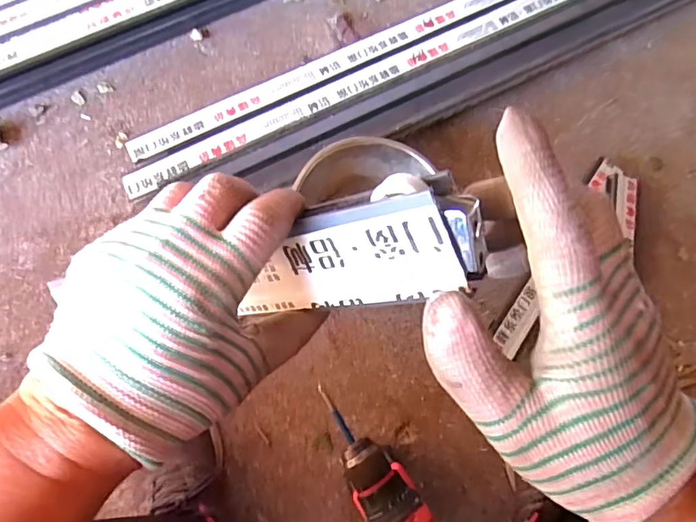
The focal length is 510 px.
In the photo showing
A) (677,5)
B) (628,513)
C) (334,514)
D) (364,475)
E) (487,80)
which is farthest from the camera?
(677,5)

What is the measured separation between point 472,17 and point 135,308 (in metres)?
0.857

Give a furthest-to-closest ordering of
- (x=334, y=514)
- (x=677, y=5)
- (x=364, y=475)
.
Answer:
(x=677, y=5) > (x=334, y=514) > (x=364, y=475)

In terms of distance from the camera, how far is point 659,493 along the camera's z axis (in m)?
0.200

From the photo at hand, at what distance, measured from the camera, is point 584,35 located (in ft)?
2.845

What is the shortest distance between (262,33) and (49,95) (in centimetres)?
37.5

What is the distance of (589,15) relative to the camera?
2.877 feet

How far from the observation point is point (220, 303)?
0.221 m

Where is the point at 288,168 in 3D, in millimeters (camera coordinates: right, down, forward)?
(-88, -139, 750)

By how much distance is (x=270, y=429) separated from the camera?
71.8 cm

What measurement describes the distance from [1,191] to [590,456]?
891mm

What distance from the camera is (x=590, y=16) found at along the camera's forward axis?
876 millimetres

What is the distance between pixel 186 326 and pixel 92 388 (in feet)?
0.148

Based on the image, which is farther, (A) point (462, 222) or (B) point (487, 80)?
(B) point (487, 80)

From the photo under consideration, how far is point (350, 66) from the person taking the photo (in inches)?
33.12

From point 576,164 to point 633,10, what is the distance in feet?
1.029

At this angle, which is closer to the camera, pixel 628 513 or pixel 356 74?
pixel 628 513

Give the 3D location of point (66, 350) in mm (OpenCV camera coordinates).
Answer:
(-122, 38, 225)

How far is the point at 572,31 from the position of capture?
0.864 metres

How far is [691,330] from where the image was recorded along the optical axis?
77.7 cm

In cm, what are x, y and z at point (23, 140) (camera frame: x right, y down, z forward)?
(-52.7, -19.7, 82.1)

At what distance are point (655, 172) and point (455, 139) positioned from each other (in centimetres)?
33.9
